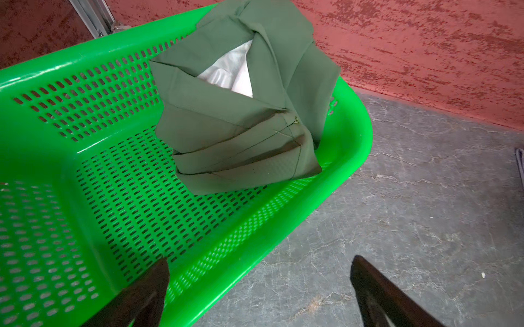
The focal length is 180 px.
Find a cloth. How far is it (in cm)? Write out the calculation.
Location: (243, 141)
Edges: (163, 101), (333, 86)
Span in the image = sqrt((333 - 163)**2 + (101 - 86)**2) = 171 px
Real span ~ 20.6 cm
Depth = focal length * real span / span in the image = 180 * 20.6 / 171 = 21.7 cm
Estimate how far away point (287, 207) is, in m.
0.177
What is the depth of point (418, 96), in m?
0.394
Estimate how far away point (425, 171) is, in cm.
32.7
